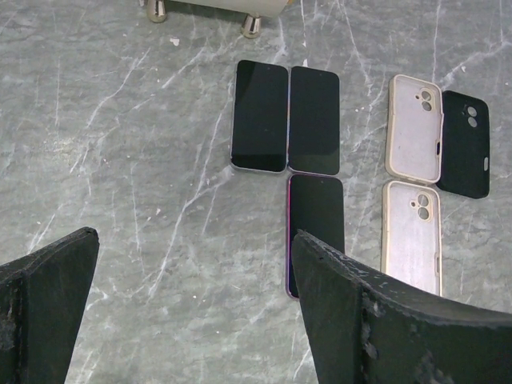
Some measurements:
**I'm about to grab the dark phone at <262, 86>. How wide is it?
a: 68 mm
b: 32 mm**
a

**At what distance from the camera does the beige phone case at <412, 239> appear?
a: 690 mm
b: 432 mm**
b

**What's the straight distance from the beige phone case at <412, 239> over to the dark phone at <262, 86>?
a: 455 mm
b: 162 mm
c: 271 mm**
c

